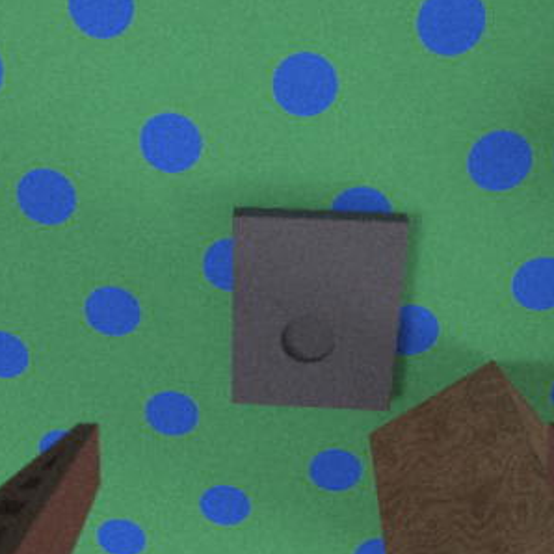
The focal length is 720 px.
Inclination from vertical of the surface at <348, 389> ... 90°
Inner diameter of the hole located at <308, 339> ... 0.021 m
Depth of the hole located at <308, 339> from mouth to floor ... 0.004 m
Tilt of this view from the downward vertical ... 26°
